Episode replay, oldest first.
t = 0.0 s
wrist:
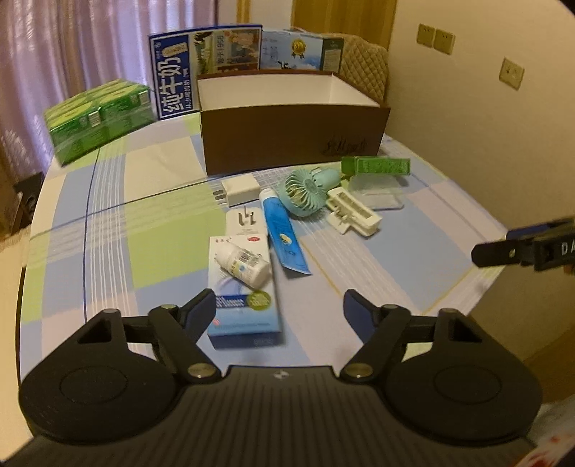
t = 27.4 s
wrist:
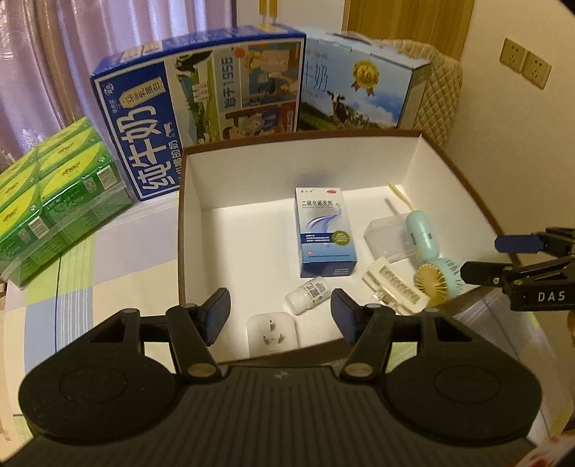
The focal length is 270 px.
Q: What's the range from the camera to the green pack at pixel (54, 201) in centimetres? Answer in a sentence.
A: From the lens, the green pack at pixel (54, 201) is about 27.1 centimetres away.
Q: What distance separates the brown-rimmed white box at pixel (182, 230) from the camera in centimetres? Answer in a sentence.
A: Relative to the camera, the brown-rimmed white box at pixel (182, 230) sits at a depth of 23.0 centimetres.
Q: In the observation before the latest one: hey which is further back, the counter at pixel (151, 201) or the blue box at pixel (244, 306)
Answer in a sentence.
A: From the camera's viewpoint, the farther of the counter at pixel (151, 201) and the blue box at pixel (244, 306) is the counter.
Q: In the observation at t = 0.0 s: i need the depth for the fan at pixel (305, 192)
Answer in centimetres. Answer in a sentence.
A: From where the picture was taken, the fan at pixel (305, 192) is about 35.5 centimetres away.
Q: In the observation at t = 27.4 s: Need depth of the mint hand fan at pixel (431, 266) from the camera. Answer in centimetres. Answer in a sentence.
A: The camera is separated from the mint hand fan at pixel (431, 266) by 27.8 centimetres.
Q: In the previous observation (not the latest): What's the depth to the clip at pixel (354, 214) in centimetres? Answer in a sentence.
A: The z-distance from the camera to the clip at pixel (354, 214) is 35.3 centimetres.
